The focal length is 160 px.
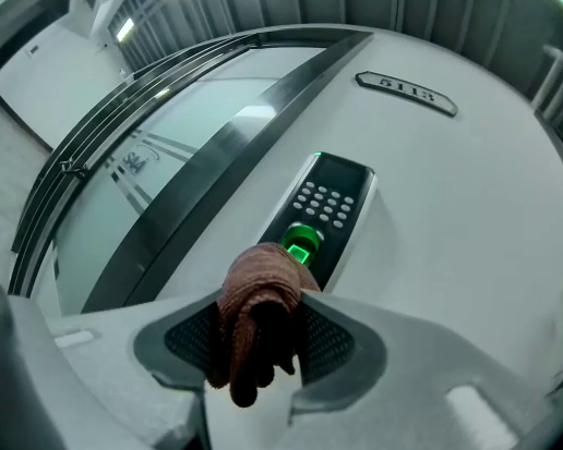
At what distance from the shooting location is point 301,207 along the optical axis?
156 mm

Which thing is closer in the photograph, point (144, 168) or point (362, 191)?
point (362, 191)

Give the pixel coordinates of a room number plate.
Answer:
(405,93)

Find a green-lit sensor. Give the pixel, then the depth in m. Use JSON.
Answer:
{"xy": [301, 247], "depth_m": 0.143}

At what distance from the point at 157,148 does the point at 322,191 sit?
1.729ft

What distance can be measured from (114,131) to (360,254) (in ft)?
3.014

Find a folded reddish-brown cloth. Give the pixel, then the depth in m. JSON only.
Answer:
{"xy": [256, 303], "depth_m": 0.077}

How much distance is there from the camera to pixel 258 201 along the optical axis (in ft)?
0.684

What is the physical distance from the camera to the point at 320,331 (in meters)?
0.080

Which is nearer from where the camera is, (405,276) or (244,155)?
(405,276)

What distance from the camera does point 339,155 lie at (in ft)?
0.730

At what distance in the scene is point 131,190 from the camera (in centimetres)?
33.8

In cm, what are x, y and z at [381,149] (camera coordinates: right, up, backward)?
(15.4, 10.9, -21.8)

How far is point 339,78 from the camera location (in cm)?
32.5

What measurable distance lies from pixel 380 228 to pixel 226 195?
0.625 ft

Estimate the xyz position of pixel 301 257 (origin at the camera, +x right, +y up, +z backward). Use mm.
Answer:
(17, -28, -139)

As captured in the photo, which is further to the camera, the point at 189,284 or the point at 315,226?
the point at 189,284

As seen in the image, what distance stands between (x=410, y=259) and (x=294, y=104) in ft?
0.927

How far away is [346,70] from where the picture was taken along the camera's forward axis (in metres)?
0.347

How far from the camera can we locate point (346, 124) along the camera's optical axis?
0.249m
